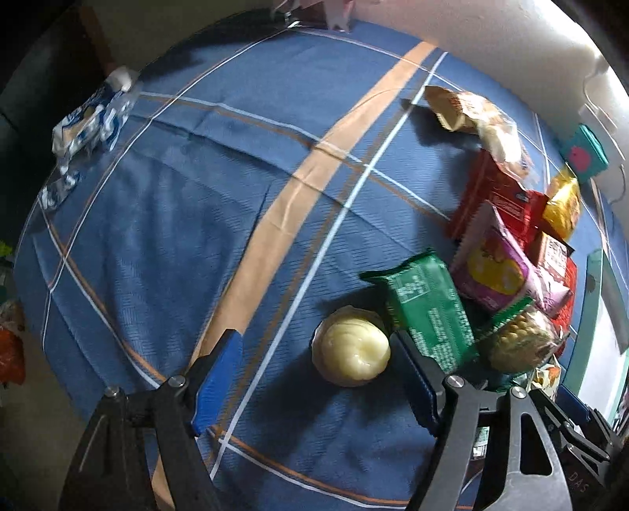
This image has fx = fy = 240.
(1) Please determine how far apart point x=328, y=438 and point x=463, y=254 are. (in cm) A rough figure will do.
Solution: About 14 centimeters.
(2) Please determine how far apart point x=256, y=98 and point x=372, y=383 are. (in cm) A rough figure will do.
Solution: About 25 centimeters.
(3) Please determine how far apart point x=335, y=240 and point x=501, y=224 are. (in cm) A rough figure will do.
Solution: About 11 centimeters.
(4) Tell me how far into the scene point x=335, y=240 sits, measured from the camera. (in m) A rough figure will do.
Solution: 0.15 meters from the camera.
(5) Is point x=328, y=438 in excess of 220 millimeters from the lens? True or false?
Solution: False
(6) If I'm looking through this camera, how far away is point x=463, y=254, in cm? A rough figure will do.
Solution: Approximately 13 centimeters.
